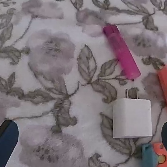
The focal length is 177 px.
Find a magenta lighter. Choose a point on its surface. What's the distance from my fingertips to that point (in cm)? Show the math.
Where the fingertips would meet: pixel (88, 118), depth ≈ 13.1 cm
Magenta lighter: pixel (121, 53), depth ≈ 22.9 cm
Ahead = object depth - fingertip depth = 22.9 - 13.1 = 9.8 cm
Right of the fingertips ≈ 4.3 cm
Down from the fingertips ≈ -5.9 cm
Total distance = sqrt(ahead^2 + right^2 + down^2) = sqrt(9.8^2 + 4.3^2 + (-5.9)^2) = 12.2 cm
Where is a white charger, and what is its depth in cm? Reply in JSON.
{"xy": [132, 118], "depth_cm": 18.0}
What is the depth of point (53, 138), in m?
0.185
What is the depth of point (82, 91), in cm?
21.1
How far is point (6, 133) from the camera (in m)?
0.092
